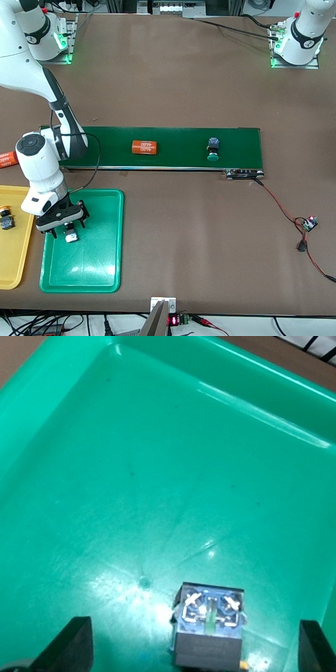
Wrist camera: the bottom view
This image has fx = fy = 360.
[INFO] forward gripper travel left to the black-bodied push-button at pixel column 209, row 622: 1.7 centimetres
